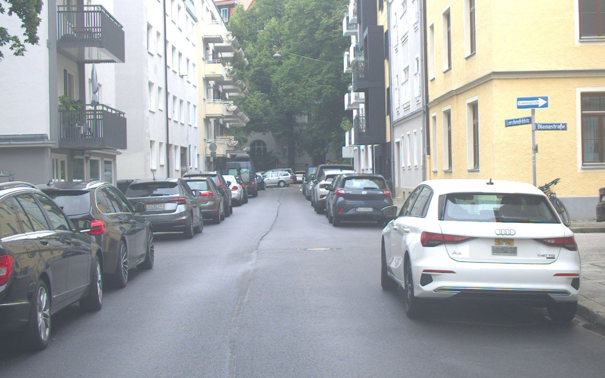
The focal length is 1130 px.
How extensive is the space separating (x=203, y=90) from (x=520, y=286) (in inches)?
2567

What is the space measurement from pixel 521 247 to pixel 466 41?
25205 mm

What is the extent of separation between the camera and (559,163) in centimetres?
2954

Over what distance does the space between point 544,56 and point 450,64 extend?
9546 mm

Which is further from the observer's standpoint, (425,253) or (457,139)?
(457,139)

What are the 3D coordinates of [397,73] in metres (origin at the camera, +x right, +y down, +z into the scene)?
(4.87, -5.91, 58.09)

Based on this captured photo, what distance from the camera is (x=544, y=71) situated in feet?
96.7

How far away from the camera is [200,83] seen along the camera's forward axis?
73.2m

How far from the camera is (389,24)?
2321 inches

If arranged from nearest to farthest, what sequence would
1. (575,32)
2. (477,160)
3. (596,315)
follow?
(596,315) < (575,32) < (477,160)

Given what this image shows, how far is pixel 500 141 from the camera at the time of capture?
99.0 ft

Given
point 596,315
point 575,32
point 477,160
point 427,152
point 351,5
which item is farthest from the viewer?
point 351,5

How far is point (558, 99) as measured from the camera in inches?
1068

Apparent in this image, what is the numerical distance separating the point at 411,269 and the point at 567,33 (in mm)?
18980

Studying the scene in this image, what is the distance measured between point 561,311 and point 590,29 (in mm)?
19437

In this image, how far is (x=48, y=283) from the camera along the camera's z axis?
9650 millimetres

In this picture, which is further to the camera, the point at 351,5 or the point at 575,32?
the point at 351,5

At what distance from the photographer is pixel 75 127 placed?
3139 centimetres

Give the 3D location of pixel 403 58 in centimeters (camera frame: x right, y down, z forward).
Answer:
(490, -626, 5469)

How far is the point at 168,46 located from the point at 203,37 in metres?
18.0

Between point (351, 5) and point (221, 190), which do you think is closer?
point (221, 190)

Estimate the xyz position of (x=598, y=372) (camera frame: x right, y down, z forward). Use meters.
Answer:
(2.32, 1.42, 8.86)

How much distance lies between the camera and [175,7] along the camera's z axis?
6247 cm
